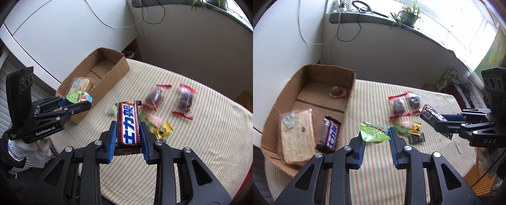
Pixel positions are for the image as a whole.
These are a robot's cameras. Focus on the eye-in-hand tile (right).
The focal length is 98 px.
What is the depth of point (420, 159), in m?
0.061
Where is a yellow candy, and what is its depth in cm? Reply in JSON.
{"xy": [416, 128], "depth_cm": 24.9}
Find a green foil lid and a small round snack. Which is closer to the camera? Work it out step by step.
Green foil lid: pixel (373, 133), depth ~ 9.6 cm
Small round snack: pixel (336, 92), depth ~ 23.7 cm
Compare the depths: 9.6 < 23.7
Closer to the camera: green foil lid
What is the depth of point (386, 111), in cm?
26.6
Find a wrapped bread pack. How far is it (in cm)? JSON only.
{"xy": [296, 135], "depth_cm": 12.7}
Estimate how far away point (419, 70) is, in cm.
75.4
